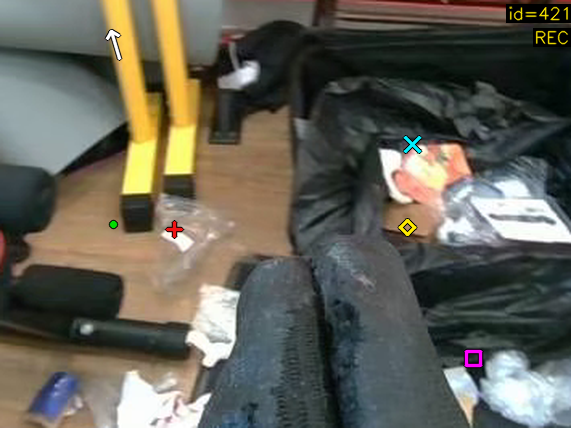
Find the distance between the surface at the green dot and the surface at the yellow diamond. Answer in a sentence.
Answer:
The surface at the green dot and the surface at the yellow diamond are 20.4 inches apart.
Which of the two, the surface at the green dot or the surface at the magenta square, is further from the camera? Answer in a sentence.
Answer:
For the surface at the green dot versus the surface at the magenta square, the deeper object is the surface at the green dot.
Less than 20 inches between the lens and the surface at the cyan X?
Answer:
no
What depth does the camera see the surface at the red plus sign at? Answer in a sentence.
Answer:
The surface at the red plus sign is at a depth of 42.9 inches.
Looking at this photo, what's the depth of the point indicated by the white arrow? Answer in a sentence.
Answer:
The depth of the point indicated by the white arrow is 40.5 inches.
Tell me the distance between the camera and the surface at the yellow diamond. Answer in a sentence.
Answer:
Looking through the camera, the surface at the yellow diamond is about 37.2 inches away.
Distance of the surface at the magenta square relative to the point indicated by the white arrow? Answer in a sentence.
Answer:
The point indicated by the white arrow and the surface at the magenta square sit about 29.0 inches from each other.
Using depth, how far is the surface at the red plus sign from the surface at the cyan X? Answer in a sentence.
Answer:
The real-world distance between the surface at the red plus sign and the surface at the cyan X is approximately 16.3 inches.
